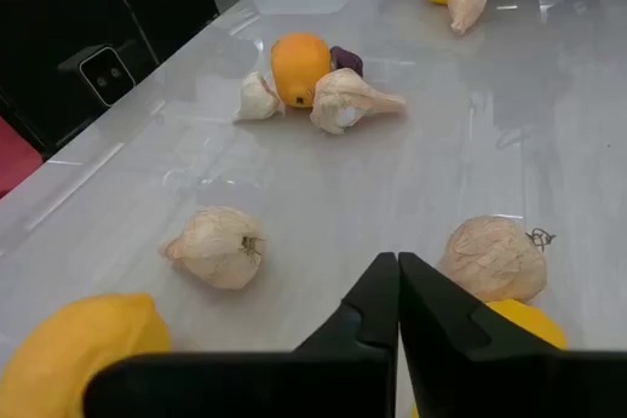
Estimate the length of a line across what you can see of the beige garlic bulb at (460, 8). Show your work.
Real size ≈ 3.4 cm
Endpoints: (448, 8), (483, 8)
Apparent size = 483 - 448 = 35 px
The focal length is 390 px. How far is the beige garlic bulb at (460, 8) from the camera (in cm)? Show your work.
Depth = focal length × real size / apparent size = 390 × 3.4 / 35 = 37.9 cm
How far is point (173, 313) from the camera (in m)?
0.195
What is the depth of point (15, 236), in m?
0.250
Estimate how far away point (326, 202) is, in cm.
23.8
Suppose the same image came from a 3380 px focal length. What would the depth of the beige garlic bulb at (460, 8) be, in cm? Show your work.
Depth = focal length × real size / apparent size = 3380 × 3.4 / 35 = 328.3 cm
